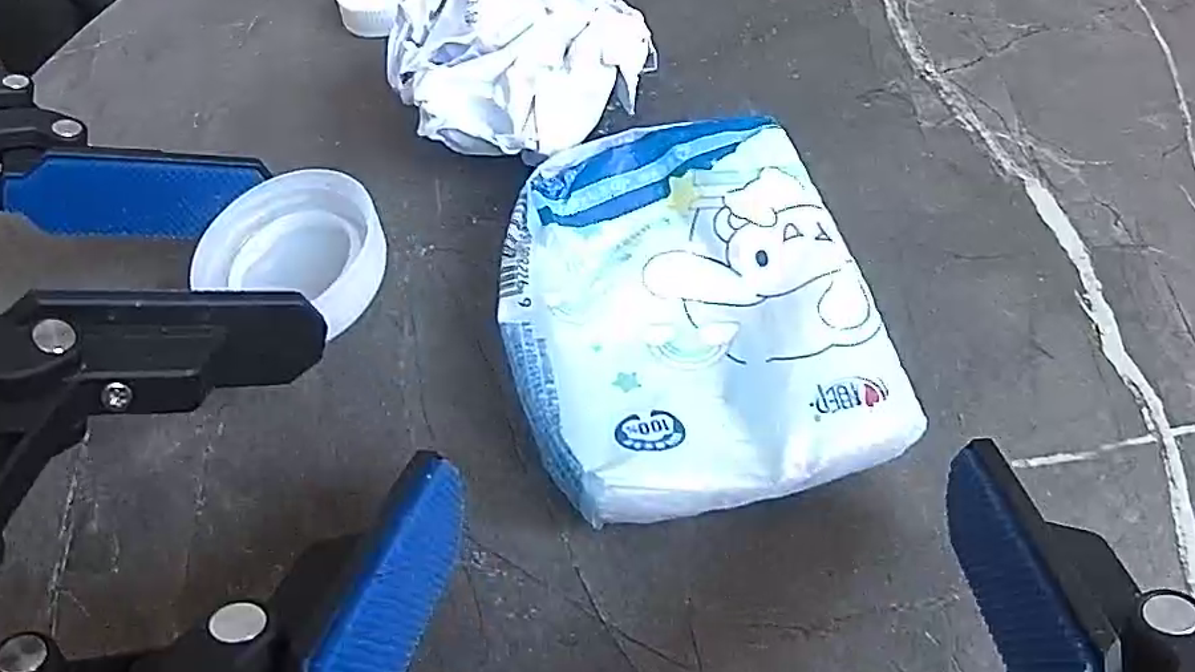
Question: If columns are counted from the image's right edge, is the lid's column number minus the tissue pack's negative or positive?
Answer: positive

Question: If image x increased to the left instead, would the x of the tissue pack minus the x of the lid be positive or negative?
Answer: negative

